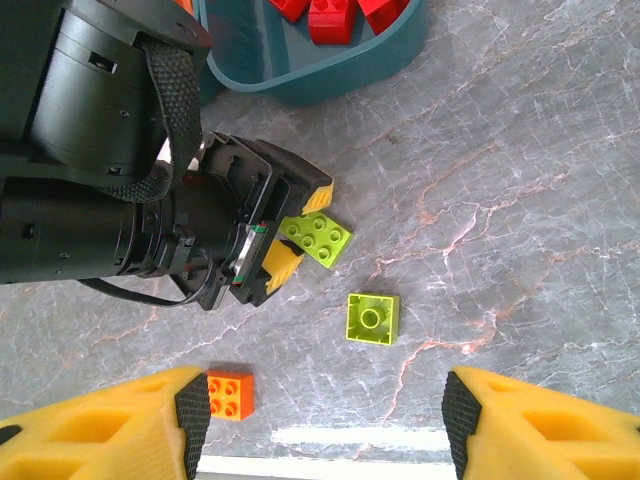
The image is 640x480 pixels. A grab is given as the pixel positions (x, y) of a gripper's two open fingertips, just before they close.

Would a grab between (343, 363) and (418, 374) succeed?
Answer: No

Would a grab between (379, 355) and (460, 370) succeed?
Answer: No

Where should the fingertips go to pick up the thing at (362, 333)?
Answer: [[341, 311], [415, 320]]

